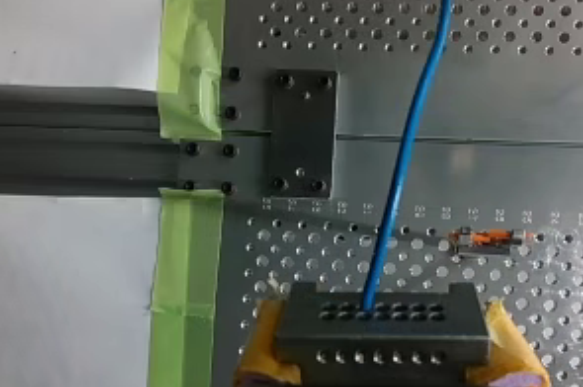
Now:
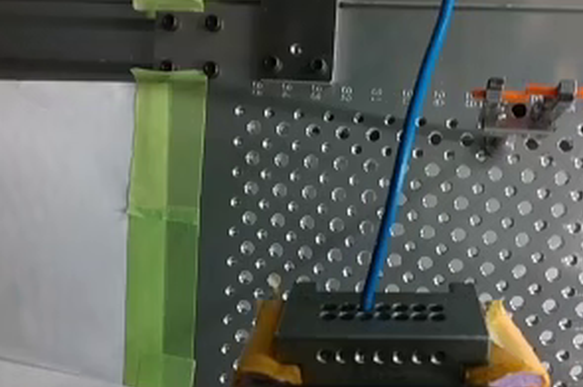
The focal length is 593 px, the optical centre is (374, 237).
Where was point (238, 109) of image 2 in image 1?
[250, 220]
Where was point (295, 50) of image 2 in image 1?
[299, 173]
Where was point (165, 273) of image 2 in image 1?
[182, 363]
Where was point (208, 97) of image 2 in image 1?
[224, 211]
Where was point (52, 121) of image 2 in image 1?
[86, 231]
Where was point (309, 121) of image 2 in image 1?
[311, 230]
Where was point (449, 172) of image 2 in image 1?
[430, 272]
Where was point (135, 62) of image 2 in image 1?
[161, 180]
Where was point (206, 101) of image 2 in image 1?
[223, 214]
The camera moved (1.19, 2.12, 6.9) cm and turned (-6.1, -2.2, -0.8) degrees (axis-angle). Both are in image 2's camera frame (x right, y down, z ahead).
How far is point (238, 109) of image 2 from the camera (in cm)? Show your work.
Same point in image 1: (250, 220)
Lens distortion: small
Corrected for the turn = (250, 220) rotated by (6.1, 2.2, 0.8) degrees = (273, 155)
Disparity in y = 155 - 109 = 46 px
Pixels from centre = 155 - 237 = -82 px
Depth = (focal length * move down - pixels from centre * move ahead) / disparity = (593 * 2.12 - (-82) * 6.9) / 46 = (1257.16 - (-565.8)) / 46 = 1822.96 / 46 = 39.6 cm
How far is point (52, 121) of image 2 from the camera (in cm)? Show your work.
Same point in image 1: (86, 231)
Lens distortion: small
Corrected for the turn = (86, 231) rotated by (6.1, 2.2, 0.8) degrees = (112, 164)
Disparity in x = 112 - 52 = 60 px
Pixels from centre = 112 - 374 = -262 px
Depth = (focal length * move right - pixels from centre * move ahead) / disparity = (593 * 1.19 - (-262) * 6.9) / 60 = (705.67 - (-1807.8)) / 60 = 2513.47 / 60 = 41.9 cm
